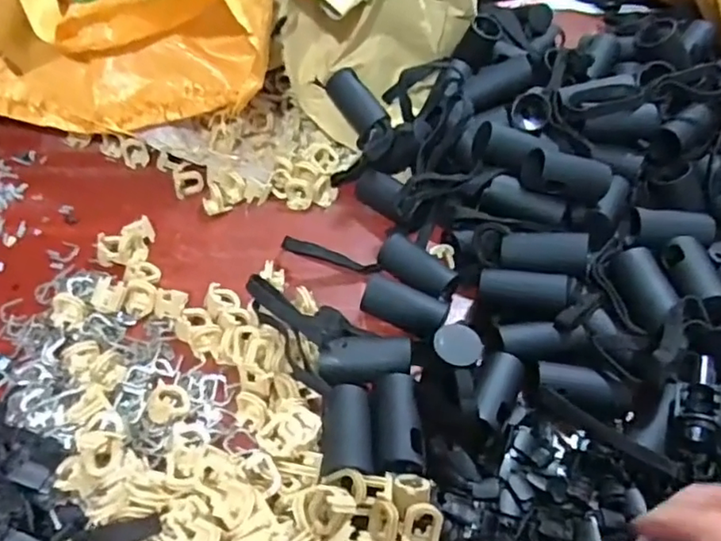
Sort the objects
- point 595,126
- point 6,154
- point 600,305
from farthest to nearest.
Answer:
point 6,154
point 595,126
point 600,305

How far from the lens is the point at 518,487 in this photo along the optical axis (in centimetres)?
37.0

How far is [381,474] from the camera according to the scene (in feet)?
1.157

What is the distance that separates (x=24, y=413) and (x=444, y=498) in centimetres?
26.5

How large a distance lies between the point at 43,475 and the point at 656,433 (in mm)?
368

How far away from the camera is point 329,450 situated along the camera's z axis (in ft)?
1.194

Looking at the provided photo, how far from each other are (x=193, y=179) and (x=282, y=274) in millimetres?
128

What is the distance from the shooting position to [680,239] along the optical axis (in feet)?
1.483

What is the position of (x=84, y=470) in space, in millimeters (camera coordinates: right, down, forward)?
(-158, 114, 345)

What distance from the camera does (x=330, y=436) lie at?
37.1 cm

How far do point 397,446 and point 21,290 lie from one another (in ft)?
0.990

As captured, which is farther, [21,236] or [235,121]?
[235,121]

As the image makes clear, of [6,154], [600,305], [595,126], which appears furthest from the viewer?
[6,154]

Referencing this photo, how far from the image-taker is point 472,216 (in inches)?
18.69

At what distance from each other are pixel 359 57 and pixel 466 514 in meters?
0.386

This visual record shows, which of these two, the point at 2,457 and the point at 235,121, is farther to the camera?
the point at 235,121

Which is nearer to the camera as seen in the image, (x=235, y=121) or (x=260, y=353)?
(x=260, y=353)

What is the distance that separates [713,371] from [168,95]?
0.477 metres

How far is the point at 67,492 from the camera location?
349 millimetres

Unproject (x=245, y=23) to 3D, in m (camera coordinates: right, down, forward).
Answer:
(-0.088, -0.188, 0.462)

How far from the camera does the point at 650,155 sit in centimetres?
52.2

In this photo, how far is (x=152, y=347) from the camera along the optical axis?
16.61 inches

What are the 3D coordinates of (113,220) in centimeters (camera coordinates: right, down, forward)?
(-20.4, -4.1, 50.0)
